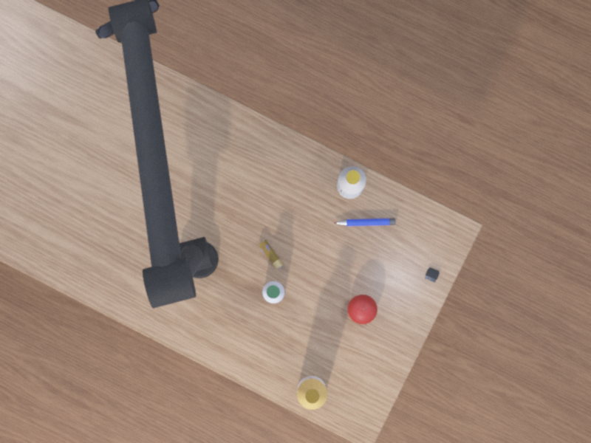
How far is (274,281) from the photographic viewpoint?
233.8 centimetres

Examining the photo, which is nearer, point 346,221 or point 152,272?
point 152,272

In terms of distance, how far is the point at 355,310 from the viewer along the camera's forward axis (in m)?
2.342

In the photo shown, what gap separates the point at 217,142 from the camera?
2436 millimetres

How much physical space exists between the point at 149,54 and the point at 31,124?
684 millimetres

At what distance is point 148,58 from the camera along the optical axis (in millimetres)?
1857

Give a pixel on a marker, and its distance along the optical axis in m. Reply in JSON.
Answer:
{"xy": [367, 222], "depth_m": 2.402}

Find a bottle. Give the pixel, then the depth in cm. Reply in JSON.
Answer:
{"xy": [312, 392], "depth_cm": 219.7}

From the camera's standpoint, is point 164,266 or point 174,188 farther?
point 174,188

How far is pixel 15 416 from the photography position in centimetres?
322.4

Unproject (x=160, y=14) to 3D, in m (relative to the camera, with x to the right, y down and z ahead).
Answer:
(-0.428, -0.658, 3.331)

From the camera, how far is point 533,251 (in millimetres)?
3258

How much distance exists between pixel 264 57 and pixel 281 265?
111.6 cm

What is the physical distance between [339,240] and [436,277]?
23.8 cm

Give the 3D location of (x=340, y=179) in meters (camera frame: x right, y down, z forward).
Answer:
(0.100, -0.092, 2.311)

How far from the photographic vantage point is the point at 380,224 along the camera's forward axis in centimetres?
240.4

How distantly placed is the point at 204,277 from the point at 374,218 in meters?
0.415

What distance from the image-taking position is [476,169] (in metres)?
3.282

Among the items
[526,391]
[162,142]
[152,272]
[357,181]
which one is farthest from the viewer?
[526,391]
